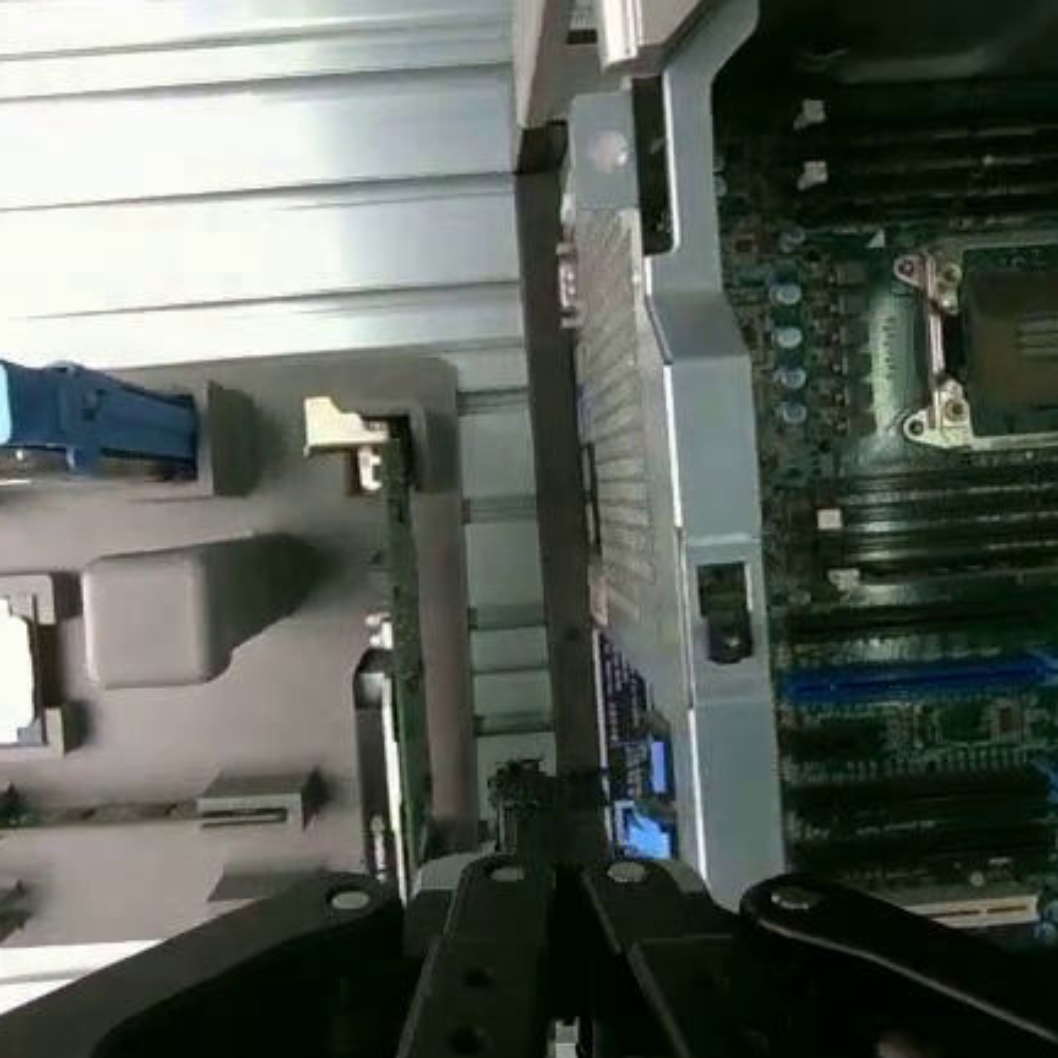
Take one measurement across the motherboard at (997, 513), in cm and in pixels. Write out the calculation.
Real span ≈ 29.0 cm
Edges: (997, 82), (997, 926)
Span in pixels = 926 - 82 = 844 px
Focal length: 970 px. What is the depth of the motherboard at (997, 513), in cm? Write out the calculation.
Depth = focal length * real span / span in pixels = 970 * 29.0 / 844 = 33.3 cm
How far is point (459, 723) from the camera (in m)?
0.348
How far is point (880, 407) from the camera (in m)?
0.332
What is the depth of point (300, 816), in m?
0.323
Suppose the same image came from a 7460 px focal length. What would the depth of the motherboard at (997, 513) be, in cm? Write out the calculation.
Depth = focal length * real span / span in pixels = 7460 * 29.0 / 844 = 256.3 cm
